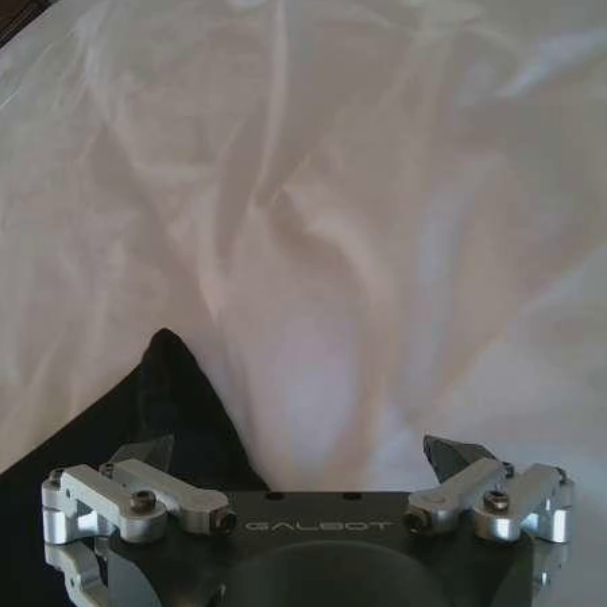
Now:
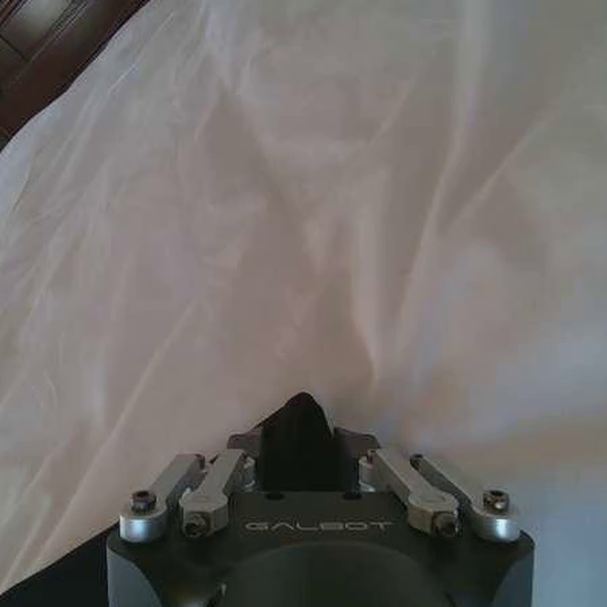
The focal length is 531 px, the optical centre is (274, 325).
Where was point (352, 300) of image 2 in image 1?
[198, 276]
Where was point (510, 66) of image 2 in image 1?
[298, 119]
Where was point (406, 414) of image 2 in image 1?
[227, 339]
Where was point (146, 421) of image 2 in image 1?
[54, 378]
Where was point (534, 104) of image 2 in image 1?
[307, 145]
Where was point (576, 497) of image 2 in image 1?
[306, 363]
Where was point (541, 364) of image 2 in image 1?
[295, 299]
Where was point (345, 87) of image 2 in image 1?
[197, 125]
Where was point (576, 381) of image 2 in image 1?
[310, 305]
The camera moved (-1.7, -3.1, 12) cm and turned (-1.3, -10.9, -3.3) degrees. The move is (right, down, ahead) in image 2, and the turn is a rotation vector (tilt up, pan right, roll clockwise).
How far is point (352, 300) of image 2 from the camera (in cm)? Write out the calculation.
Match in image 1: (198, 276)
Lens distortion: small
Corrected for the turn = (198, 276) rotated by (1.3, 10.9, 3.3) degrees = (303, 263)
Disparity in x = 303 − 352 = -49 px
Pixels from centre = 303 − 274 = 29 px
Depth = (focal length × move right − pixels from centre × move ahead) / disparity = (531 × (-1.7) − 29 × 12) / (-49) = (-902.7 − 348) / (-49) = -1250.7 / (-49) = 25.5 cm
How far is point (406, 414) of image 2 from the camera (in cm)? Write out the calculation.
Match in image 1: (227, 339)
Lens distortion: small
Corrected for the turn = (227, 339) rotated by (1.3, 10.9, 3.3) degrees = (328, 327)
Disparity in y = 327 − 414 = -87 px
Pixels from centre = 327 − 325 = 2 px
Depth = (focal length × move down − pixels from centre × move ahead) / disparity = (531 × (-3.1) − 2 × 12) / (-87) = (-1646.1 − 24) / (-87) = -1670.1 / (-87) = 19.2 cm
